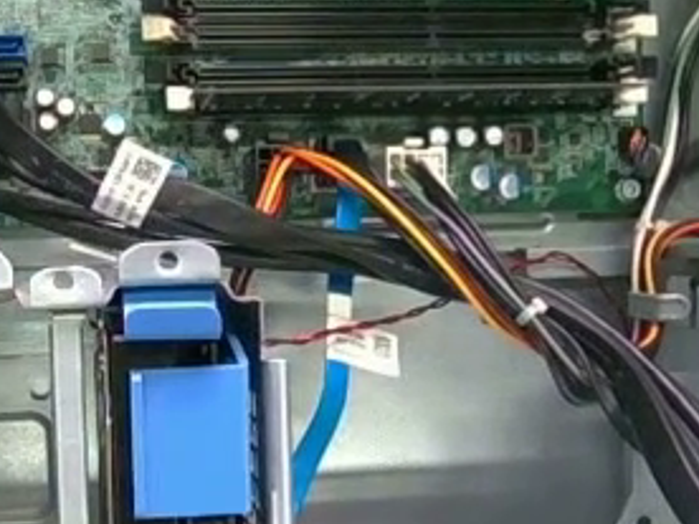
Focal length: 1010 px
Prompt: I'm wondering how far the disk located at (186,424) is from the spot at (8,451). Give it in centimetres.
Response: 16.2 centimeters.

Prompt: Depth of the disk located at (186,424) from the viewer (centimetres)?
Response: 17.1 centimeters.

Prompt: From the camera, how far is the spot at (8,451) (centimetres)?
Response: 30.8 centimeters.

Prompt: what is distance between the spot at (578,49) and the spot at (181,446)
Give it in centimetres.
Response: 21.7 centimeters.

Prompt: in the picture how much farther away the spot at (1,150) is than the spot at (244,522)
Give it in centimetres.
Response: 6.9 centimeters.

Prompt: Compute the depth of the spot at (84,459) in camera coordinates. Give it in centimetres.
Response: 16.9 centimeters.

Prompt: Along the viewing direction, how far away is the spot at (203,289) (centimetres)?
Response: 17.2 centimeters.

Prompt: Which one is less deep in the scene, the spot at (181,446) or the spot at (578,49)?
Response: The spot at (181,446).

